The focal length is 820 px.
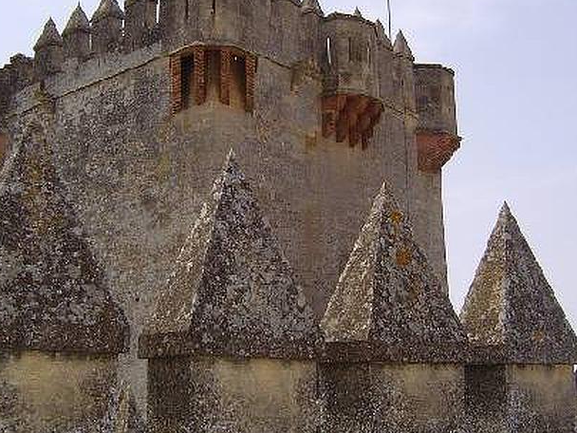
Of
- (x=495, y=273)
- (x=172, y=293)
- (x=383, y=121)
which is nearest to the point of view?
(x=172, y=293)

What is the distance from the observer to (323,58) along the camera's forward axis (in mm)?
17127

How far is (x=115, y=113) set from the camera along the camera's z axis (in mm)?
15854

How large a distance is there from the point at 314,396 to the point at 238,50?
9.74 metres

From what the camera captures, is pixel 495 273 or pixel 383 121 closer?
pixel 495 273

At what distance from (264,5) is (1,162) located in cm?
729

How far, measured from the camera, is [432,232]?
65.3ft

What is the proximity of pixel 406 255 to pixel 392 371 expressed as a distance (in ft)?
3.54

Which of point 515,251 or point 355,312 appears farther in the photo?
point 515,251

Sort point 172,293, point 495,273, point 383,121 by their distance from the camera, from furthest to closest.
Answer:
point 383,121 > point 495,273 > point 172,293

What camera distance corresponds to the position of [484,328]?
322 inches

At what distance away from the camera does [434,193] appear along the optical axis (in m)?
20.3

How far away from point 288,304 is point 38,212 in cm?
201

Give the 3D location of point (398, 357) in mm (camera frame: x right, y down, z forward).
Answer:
(846, 1089, 6405)

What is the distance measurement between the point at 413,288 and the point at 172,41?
9.33 m

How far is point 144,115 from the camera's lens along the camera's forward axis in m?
15.3

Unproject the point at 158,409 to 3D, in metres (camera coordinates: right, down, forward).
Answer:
(-0.89, 1.32, 5.62)

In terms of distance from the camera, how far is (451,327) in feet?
23.0

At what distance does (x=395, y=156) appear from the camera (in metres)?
18.9

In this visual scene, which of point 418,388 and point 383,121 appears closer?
point 418,388

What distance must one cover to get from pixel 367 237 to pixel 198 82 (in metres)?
8.16

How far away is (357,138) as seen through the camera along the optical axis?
17.5 m

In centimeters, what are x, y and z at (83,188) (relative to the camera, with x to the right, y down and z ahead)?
(-403, -55, 1605)
